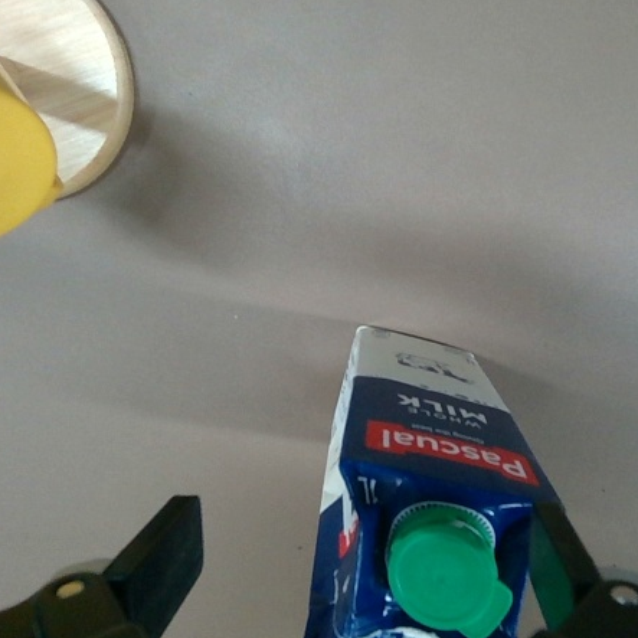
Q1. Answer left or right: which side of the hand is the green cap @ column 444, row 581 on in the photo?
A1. right

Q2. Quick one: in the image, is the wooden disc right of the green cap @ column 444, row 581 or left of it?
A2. left

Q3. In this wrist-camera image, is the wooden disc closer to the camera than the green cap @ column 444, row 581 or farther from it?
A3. farther

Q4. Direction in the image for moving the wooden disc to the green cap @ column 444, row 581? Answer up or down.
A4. down

